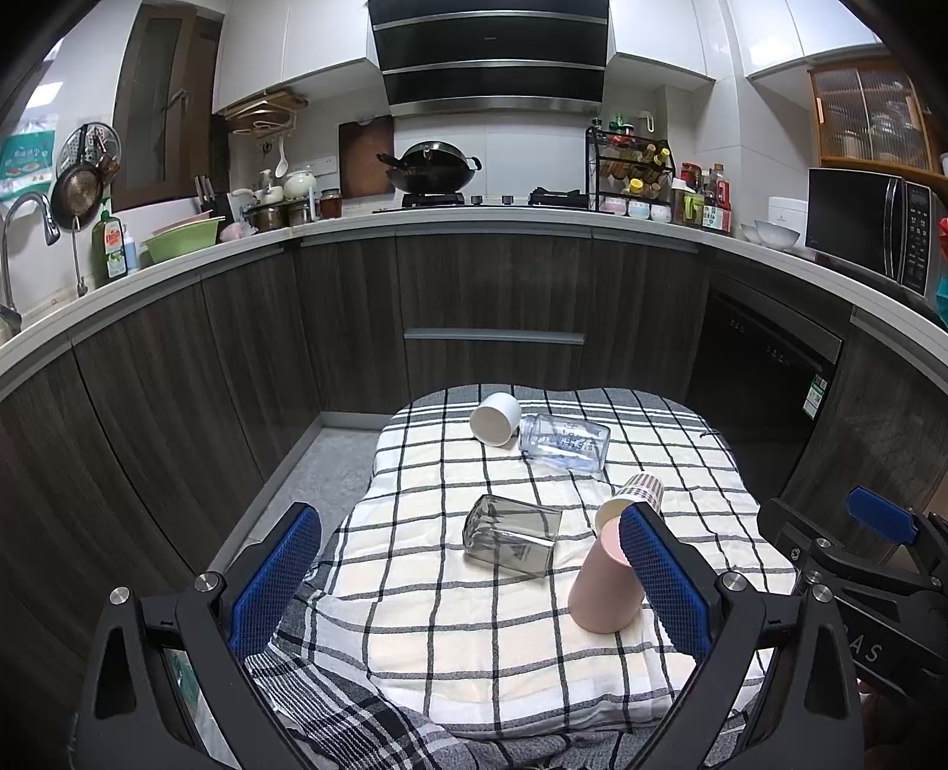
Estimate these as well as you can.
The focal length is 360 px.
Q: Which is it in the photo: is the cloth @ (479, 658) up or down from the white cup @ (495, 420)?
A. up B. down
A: B
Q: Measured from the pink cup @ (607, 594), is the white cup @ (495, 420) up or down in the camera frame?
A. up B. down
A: A
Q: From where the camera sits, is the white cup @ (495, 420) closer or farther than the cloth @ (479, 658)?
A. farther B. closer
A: A
